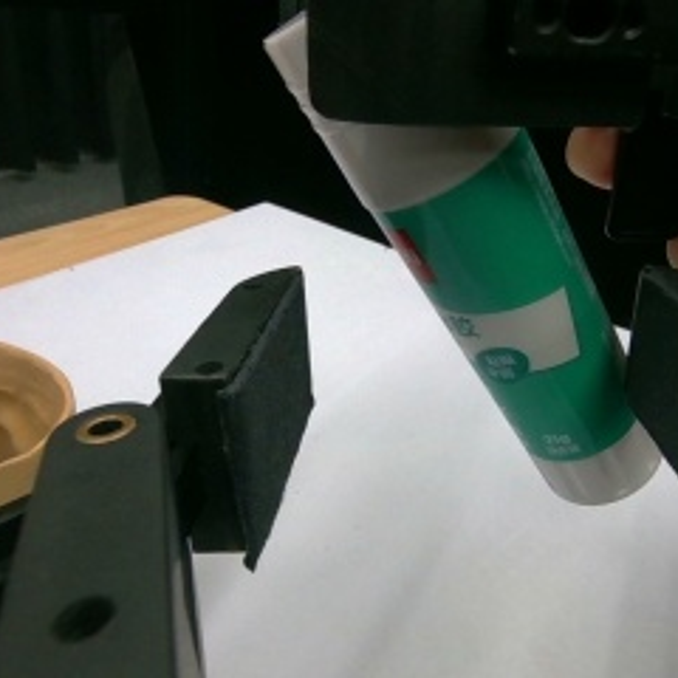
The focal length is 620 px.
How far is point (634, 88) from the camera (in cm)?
7.0
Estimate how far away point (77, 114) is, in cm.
222.0
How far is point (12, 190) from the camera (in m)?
2.015
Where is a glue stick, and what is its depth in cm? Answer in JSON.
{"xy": [450, 182], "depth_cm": 8.3}
